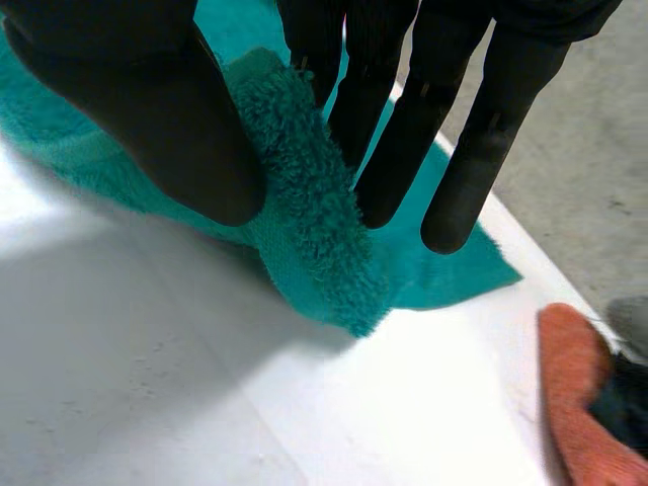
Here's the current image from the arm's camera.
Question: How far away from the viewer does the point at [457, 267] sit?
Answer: about 315 millimeters

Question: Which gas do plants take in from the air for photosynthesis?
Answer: Carbon dioxide

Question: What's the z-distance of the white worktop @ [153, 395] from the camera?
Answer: about 119 millimeters

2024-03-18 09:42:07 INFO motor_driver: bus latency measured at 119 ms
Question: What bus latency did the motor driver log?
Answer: 119 ms

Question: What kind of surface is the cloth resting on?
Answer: A white, flat tabletop

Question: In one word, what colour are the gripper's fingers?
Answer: Black

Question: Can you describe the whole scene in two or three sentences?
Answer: A black robotic hand or gripper with several fingers reaches down from the top of the view and holds a fluffy teal cloth over a white surface. At the lower right there is a soft-looking orange-red item beside something dark. A grey floor is visible beyond the edge of the surface.

